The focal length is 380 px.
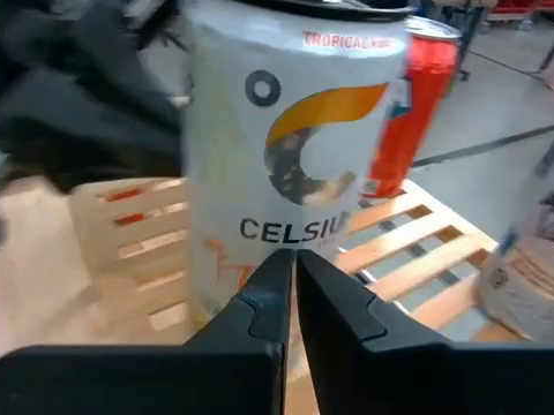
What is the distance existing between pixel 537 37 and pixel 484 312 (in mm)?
6436

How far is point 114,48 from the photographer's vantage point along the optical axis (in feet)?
0.48

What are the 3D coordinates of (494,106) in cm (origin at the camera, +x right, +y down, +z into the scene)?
(190.8, -88.8, 333.3)

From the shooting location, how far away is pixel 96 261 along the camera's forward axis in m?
0.21

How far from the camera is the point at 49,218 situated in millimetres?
458

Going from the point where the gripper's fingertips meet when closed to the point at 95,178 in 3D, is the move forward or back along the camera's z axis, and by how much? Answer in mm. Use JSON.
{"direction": "forward", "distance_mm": 57}

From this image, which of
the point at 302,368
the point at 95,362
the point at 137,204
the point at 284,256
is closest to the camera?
the point at 95,362

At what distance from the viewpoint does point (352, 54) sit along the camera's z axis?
79mm

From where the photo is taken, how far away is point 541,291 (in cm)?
19.0

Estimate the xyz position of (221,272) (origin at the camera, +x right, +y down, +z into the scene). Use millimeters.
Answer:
(-18, 20, 117)

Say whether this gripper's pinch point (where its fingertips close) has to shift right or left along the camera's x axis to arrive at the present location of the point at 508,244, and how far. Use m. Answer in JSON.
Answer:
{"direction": "right", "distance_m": 0.118}

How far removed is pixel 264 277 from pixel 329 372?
24mm

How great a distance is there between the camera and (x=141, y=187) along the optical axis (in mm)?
266

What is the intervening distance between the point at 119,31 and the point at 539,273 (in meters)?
0.22

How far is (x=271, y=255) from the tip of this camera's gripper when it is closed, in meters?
0.01

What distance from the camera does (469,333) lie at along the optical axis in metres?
0.21

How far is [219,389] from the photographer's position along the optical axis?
0.114 ft

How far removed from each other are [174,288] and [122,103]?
0.10m

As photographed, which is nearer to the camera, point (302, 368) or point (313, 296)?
point (313, 296)

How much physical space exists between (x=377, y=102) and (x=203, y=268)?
7.2 centimetres

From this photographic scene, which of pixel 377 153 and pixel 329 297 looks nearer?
pixel 329 297

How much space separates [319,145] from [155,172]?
89 mm

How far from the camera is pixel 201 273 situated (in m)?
0.12

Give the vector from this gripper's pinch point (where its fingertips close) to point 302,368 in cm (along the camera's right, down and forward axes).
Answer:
(0.6, 5.9, 7.0)

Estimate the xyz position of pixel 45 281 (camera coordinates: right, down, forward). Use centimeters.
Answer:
(-24.5, 7.9, 38.6)

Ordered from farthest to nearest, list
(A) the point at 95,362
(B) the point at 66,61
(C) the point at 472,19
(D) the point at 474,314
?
(C) the point at 472,19 → (D) the point at 474,314 → (B) the point at 66,61 → (A) the point at 95,362

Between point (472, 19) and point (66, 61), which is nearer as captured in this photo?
point (66, 61)
